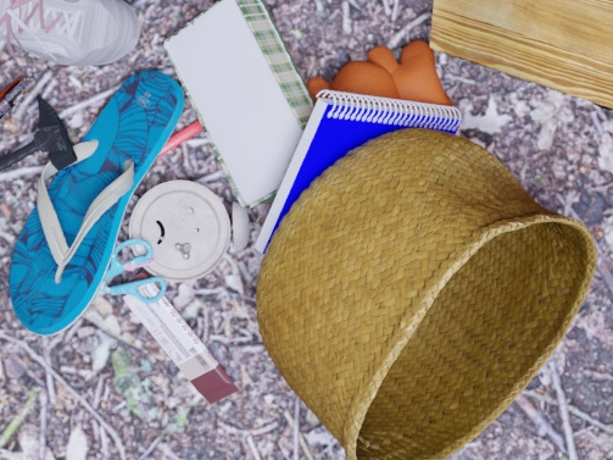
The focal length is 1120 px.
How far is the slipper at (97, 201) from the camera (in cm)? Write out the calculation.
Edges: (148, 69), (28, 330)
Actual size parallel to the image plane ~ 29.2 cm
Size in the image = sqrt((148 - 28)**2 + (330 - 69)**2) = 287 px
Depth = focal length * actual size / size in the image = 1120 * 29.2 / 287 = 114.0 cm
